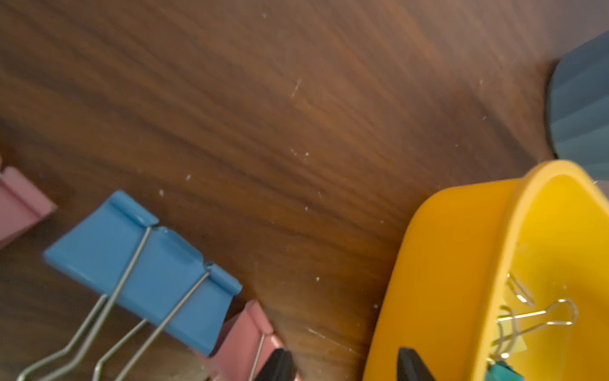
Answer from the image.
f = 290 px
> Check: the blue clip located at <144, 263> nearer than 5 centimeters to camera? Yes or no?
no
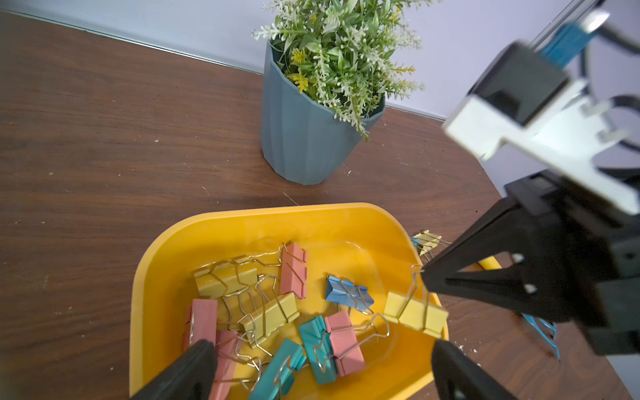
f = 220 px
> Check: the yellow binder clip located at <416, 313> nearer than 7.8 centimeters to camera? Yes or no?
no
